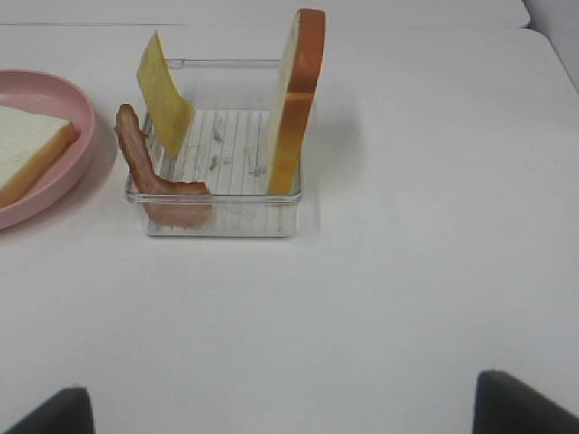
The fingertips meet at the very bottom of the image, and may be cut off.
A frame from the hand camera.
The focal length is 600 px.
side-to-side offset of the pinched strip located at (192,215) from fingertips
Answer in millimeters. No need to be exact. Left: 57 mm
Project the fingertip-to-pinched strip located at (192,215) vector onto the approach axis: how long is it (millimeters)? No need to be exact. About 345 mm
